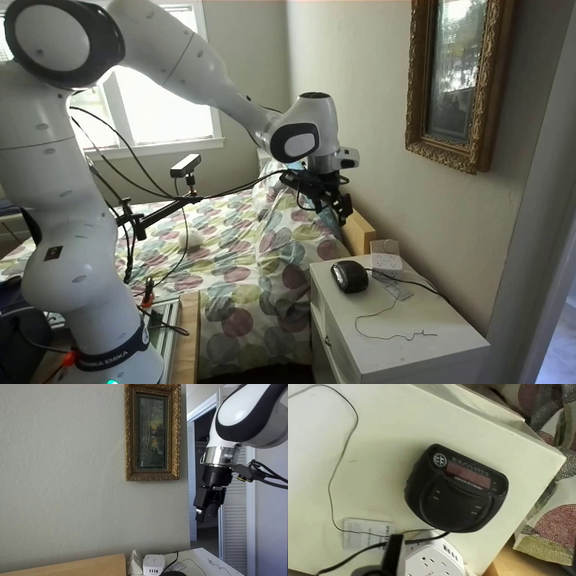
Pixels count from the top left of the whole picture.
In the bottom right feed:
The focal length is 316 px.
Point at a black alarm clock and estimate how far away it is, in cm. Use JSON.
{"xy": [458, 490], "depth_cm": 41.3}
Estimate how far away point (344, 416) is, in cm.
40.7
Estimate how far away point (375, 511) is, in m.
0.483
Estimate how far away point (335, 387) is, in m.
0.389
